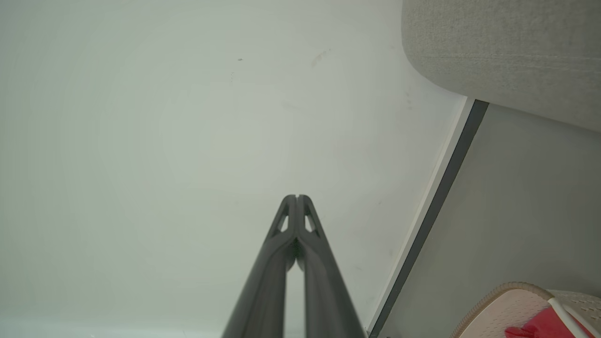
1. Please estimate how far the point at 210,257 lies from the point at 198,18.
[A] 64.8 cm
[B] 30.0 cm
A
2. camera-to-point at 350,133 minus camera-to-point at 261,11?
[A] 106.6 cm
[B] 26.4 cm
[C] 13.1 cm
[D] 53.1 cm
C
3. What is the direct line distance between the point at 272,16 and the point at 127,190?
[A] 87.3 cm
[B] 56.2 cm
B
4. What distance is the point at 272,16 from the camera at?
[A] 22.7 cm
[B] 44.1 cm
B
